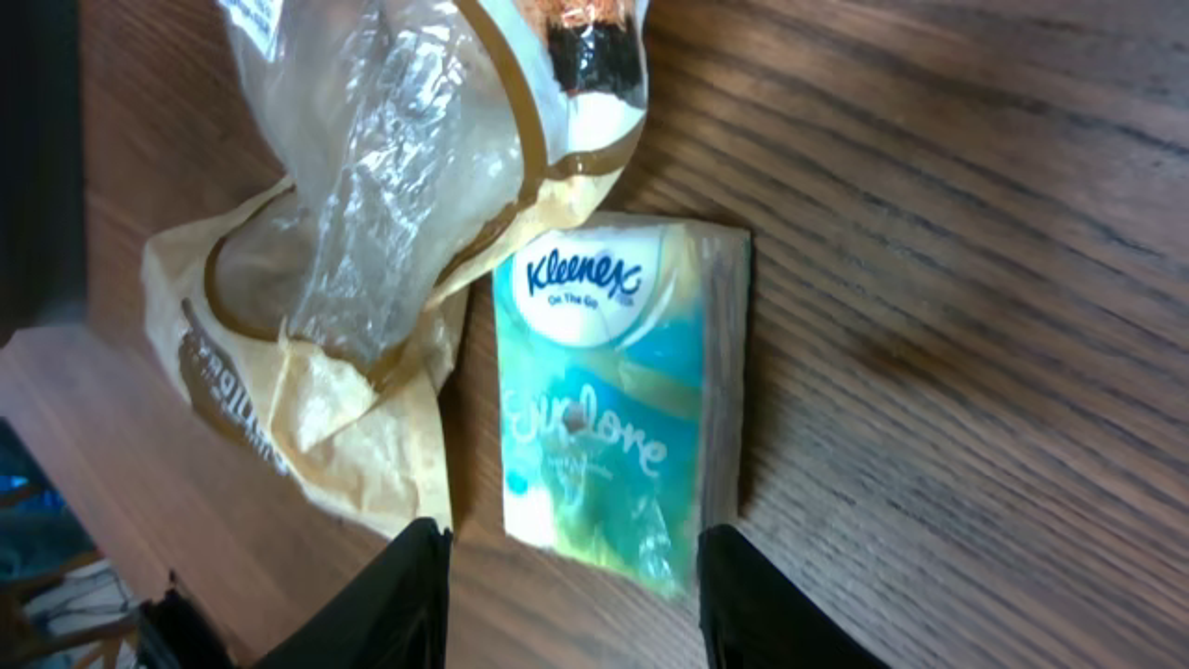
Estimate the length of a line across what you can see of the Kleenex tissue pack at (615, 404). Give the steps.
Real span ~ 7.3 cm
Endpoints: (608, 566), (624, 216)
Span in pixels = sqrt((624 - 608)**2 + (566 - 216)**2) = 350 px
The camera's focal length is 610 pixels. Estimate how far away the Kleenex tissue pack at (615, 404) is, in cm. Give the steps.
Distance = focal length * real span / span in pixels = 610 * 7.3 / 350 = 12.7 cm
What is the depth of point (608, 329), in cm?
11.8
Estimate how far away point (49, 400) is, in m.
0.41
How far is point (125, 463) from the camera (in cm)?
35.3
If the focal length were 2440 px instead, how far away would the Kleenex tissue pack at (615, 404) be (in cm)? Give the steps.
Distance = focal length * real span / span in pixels = 2440 * 7.3 / 350 = 50.9 cm
